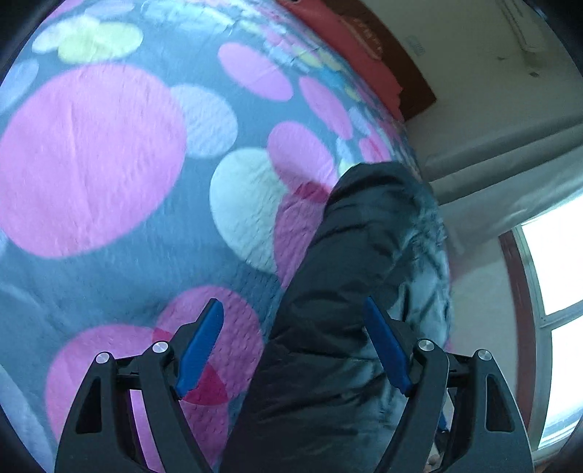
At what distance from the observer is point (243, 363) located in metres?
0.135

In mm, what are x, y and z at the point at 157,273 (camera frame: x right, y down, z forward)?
(-85, 19, 119)

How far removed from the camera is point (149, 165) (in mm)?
129

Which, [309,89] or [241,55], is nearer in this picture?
[241,55]

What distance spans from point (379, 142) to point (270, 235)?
0.508 metres

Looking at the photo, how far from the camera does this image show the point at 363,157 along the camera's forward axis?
401 mm

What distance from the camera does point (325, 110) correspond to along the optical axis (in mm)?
356

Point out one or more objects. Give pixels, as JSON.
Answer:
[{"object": "red pillow", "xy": [350, 40]}, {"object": "black puffer jacket", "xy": [350, 291]}]

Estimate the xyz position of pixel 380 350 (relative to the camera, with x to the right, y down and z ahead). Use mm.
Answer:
(38, 48, 85)

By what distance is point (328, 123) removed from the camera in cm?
34.5

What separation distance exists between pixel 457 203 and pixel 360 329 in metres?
0.801

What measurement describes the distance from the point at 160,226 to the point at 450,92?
6.598 ft

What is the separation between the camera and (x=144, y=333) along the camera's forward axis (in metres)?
0.098

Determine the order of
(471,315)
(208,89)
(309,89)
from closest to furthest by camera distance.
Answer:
(208,89) → (309,89) → (471,315)

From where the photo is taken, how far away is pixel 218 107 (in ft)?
0.614

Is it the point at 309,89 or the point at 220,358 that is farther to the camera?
the point at 309,89

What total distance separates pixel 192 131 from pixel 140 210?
0.287ft

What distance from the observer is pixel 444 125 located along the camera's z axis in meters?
1.055
